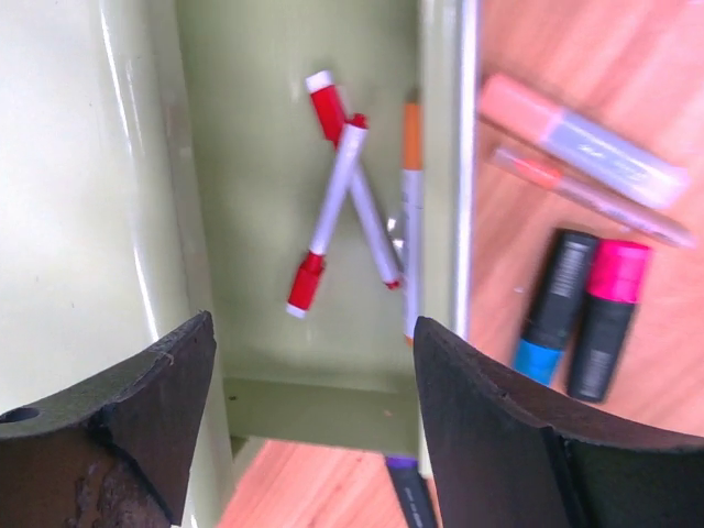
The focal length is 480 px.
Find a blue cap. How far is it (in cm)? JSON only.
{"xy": [537, 358], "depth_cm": 29.8}
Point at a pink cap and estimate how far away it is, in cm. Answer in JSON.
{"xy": [622, 257], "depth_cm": 26.6}
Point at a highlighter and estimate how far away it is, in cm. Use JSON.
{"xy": [547, 327], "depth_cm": 29.0}
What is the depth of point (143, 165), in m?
0.164
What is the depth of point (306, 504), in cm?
42.5
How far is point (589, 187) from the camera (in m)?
0.270
